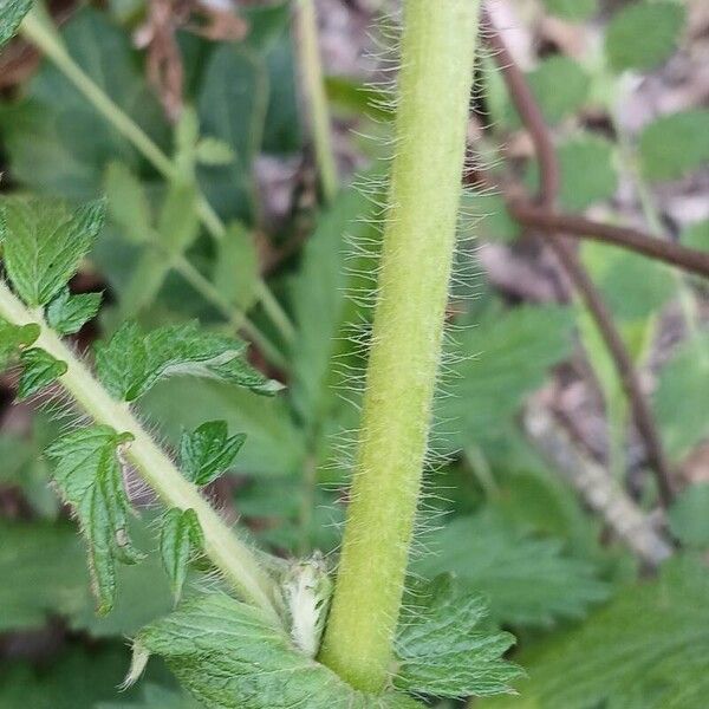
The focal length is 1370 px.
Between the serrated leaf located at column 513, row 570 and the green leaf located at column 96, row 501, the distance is 90 millimeters.
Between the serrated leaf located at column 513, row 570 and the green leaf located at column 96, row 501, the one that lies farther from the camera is the serrated leaf.
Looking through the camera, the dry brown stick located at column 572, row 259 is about 239 millimeters away.
